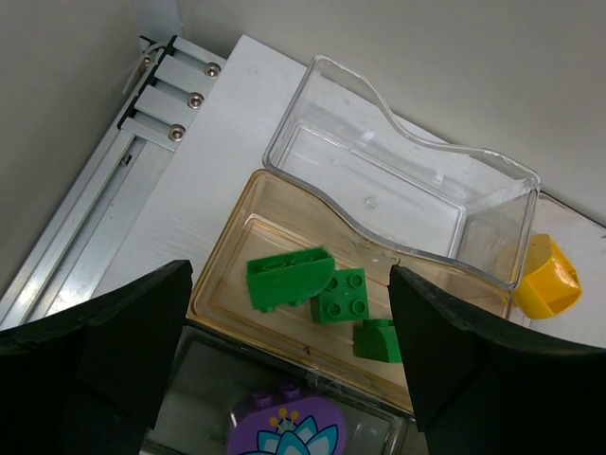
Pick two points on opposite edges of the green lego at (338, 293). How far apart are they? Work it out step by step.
True span ~ 3.0 cm
Edge pixels: (336, 270), (341, 320)
Span in pixels = sqrt((341 - 336)**2 + (320 - 270)**2) = 50 px
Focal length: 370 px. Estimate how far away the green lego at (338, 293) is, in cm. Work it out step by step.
Distance from the camera = focal length * true span / span in pixels = 370 * 3.0 / 50 = 22.2 cm
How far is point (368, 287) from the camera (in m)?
0.255
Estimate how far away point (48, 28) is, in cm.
17.2
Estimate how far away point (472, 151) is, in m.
0.245
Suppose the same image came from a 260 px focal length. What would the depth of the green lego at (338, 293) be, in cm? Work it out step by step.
Distance from the camera = focal length * true span / span in pixels = 260 * 3.0 / 50 = 15.6 cm
